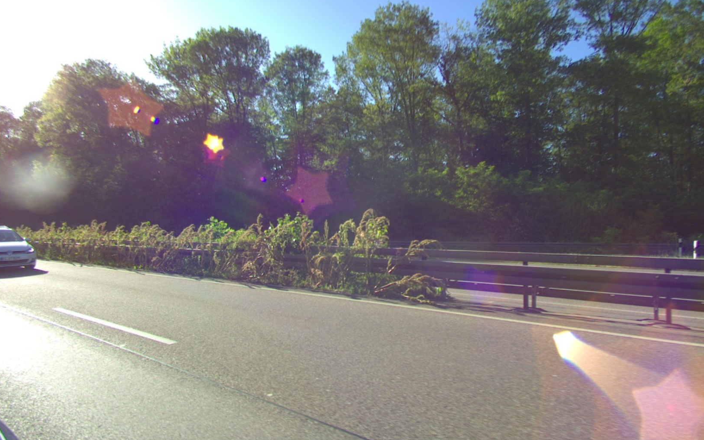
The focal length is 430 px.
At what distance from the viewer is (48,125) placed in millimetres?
67859

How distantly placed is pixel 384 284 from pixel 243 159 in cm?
4503

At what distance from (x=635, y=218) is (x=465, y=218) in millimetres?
14477

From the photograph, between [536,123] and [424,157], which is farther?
[424,157]

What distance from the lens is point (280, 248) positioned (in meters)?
11.0

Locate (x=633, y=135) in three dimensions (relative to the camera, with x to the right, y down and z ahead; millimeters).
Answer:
(26077, -7637, 40649)

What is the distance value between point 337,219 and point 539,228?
1716 cm

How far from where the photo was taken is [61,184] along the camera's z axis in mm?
56229

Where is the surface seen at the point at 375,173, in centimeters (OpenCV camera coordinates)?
(206, -392, 3704)

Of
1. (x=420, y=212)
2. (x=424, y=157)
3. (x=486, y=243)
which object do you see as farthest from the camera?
(x=424, y=157)

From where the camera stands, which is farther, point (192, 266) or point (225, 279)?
point (192, 266)

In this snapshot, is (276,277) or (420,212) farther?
(420,212)

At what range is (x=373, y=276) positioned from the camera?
1013cm

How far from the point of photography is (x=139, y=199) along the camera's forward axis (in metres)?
51.5

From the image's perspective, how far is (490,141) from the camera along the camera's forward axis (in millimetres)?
44030

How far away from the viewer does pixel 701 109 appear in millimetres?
44878

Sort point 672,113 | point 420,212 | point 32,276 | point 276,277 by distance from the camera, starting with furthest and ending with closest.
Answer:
point 672,113 > point 420,212 > point 32,276 > point 276,277

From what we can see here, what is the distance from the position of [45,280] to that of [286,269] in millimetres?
6921

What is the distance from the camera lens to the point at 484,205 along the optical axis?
35414 millimetres

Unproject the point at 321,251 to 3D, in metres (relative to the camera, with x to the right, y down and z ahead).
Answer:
(-0.73, 0.74, 10.34)

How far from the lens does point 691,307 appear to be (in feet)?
24.9

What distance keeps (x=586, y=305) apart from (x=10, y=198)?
75.0 m

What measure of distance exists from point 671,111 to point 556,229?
28.4 meters
